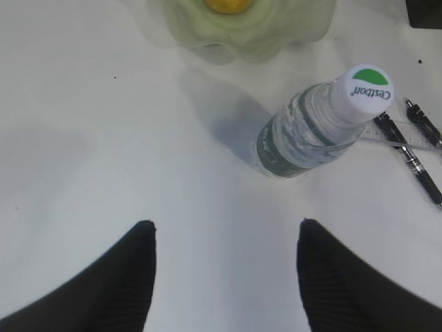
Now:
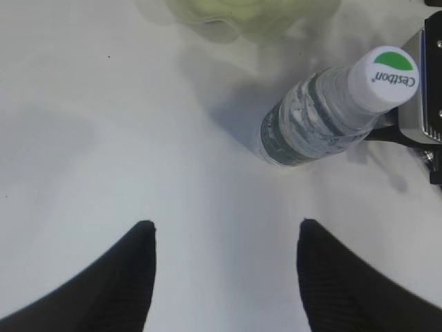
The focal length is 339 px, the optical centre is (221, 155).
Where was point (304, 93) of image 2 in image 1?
[294, 107]
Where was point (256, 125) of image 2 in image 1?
[253, 140]
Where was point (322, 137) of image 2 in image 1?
[313, 148]
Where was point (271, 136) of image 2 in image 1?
[266, 149]
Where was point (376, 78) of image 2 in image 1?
[355, 92]
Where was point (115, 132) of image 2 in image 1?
[121, 147]
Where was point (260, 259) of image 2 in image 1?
[259, 267]
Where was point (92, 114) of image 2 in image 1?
[99, 131]
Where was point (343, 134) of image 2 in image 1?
[333, 144]
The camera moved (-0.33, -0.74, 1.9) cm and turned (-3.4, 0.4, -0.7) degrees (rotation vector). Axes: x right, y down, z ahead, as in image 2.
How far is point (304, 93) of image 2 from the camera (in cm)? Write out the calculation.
In image 1: (294, 107)
Lens distortion: small
Corrected for the turn = (294, 107) rotated by (3.4, -0.4, 0.7) degrees = (293, 87)
Disparity in x = 293 - 304 = -11 px
Pixels from centre = 293 - 221 = 72 px
Depth = (focal length · move right - pixels from centre · move ahead) / disparity = (339 · (-0.33) - 72 · 1.9) / (-11) = (-111.87 - 136.8) / (-11) = -248.67 / (-11) = 22.6 cm
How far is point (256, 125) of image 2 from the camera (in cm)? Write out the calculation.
In image 1: (253, 140)
Lens distortion: small
Corrected for the turn = (253, 140) rotated by (3.4, -0.4, 0.7) degrees = (251, 120)
Disparity in x = 251 - 256 = -5 px, too small to triangulate
Depth ≈ 34.6 cm
